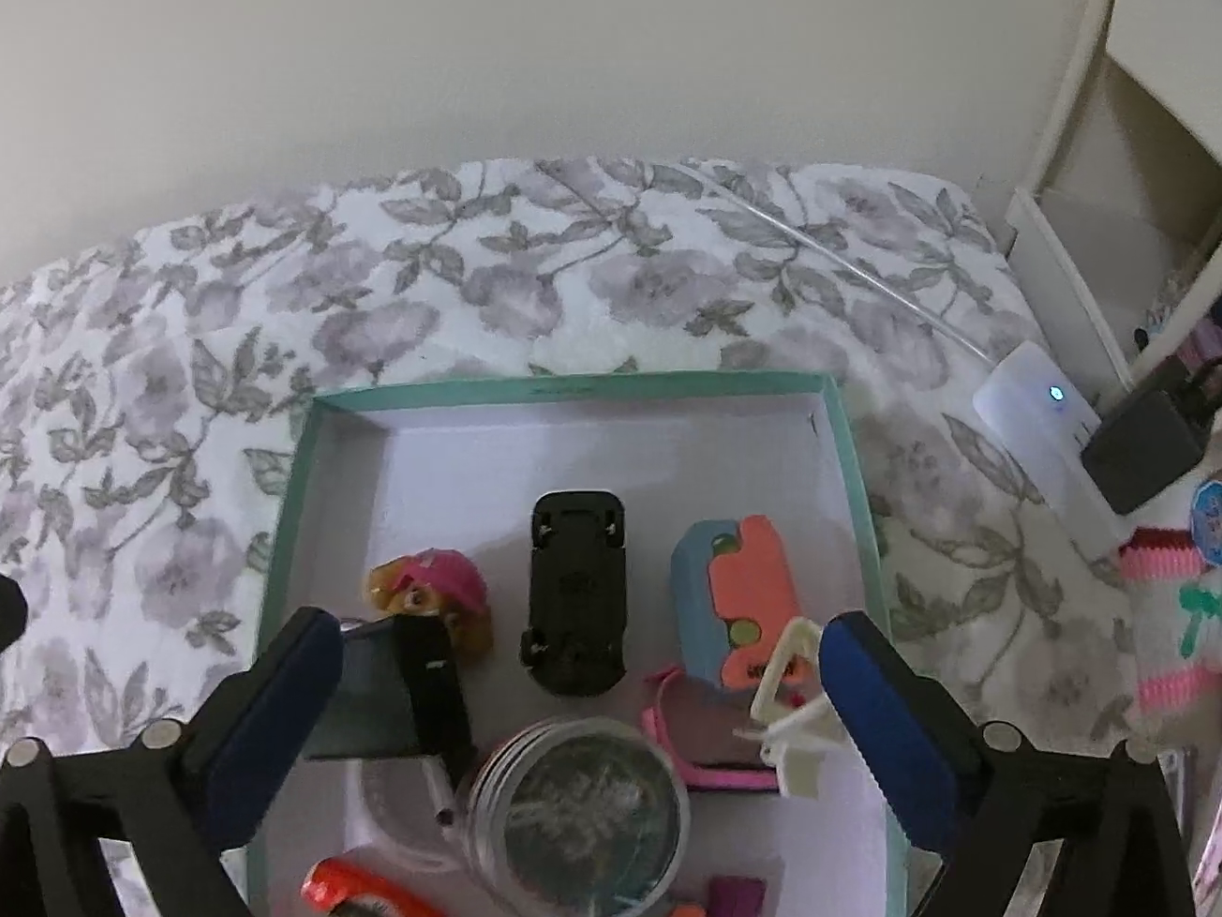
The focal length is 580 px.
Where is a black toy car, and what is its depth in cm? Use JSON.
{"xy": [576, 594], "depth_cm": 19.1}
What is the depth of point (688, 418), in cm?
24.8
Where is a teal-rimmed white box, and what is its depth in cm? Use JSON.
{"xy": [567, 388], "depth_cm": 23.9}
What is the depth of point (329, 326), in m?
0.297
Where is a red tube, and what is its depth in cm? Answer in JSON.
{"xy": [370, 913], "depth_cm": 13.5}
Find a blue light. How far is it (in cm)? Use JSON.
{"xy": [1057, 394], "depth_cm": 21.2}
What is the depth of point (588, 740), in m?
0.149
